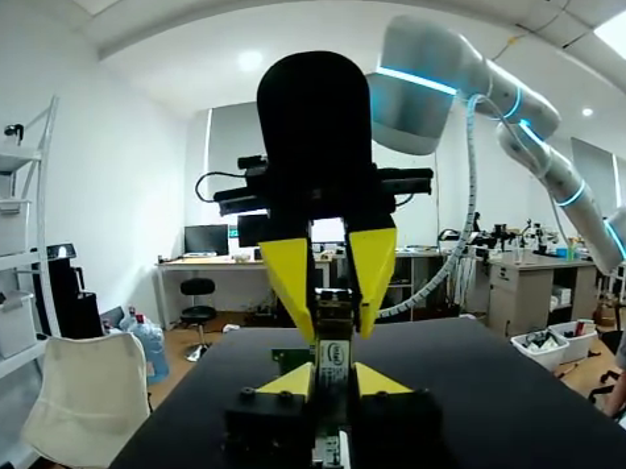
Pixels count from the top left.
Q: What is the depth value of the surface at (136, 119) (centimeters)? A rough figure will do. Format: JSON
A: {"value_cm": 220}
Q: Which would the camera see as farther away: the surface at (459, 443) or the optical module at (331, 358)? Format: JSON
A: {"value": "surface at (459, 443)"}
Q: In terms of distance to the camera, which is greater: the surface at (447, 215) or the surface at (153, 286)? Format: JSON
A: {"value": "surface at (447, 215)"}
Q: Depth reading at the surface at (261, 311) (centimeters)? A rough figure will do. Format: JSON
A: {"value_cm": 309}
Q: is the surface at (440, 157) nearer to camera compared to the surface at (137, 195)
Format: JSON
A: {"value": false}
